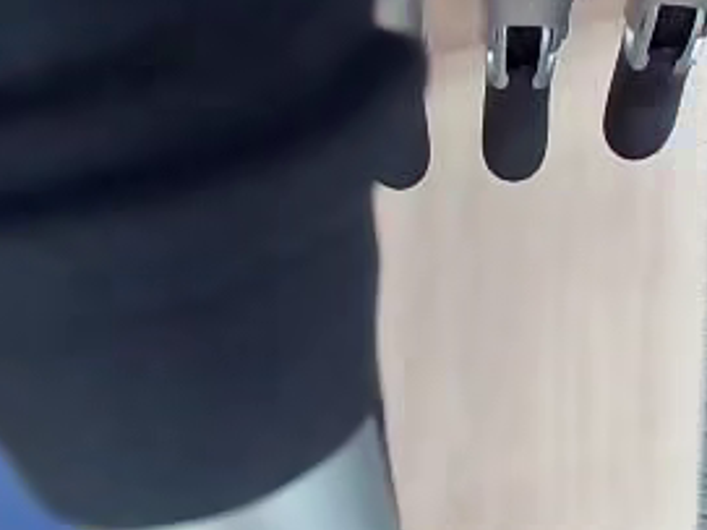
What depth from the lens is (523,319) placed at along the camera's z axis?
0.591 meters

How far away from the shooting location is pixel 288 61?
0.158ft

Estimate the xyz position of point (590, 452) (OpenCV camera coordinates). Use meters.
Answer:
(0.170, 0.134, 0.540)

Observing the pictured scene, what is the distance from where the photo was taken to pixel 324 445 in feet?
0.184

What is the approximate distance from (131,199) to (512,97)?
0.454 feet

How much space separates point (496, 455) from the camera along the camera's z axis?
58.2 centimetres

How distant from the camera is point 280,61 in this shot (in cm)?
4.8

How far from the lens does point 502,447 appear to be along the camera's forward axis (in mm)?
580

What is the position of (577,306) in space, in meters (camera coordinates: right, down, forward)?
(0.165, 0.031, 0.567)

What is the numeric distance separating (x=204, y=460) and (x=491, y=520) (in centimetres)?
56.4

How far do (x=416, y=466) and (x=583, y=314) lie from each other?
18.4 cm

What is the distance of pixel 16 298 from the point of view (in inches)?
1.81

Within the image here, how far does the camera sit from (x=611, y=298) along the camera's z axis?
554mm

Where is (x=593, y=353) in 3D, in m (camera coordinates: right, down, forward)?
(0.174, 0.064, 0.553)

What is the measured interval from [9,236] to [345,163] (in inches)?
0.78

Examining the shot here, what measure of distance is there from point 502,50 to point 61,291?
0.132m

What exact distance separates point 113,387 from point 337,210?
1.8 cm

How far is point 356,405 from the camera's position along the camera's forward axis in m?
0.058
